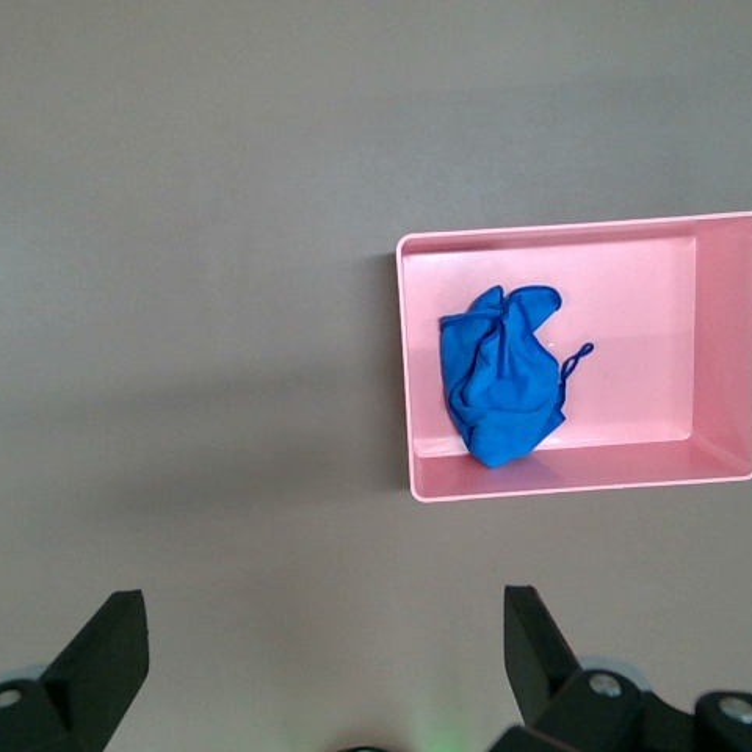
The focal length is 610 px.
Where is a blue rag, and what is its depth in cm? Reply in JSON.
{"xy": [506, 384], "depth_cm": 60.1}
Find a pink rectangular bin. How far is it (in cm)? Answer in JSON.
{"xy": [666, 293], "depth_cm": 61.3}
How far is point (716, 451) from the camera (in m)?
0.593
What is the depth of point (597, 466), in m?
0.594
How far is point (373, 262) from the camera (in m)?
0.610
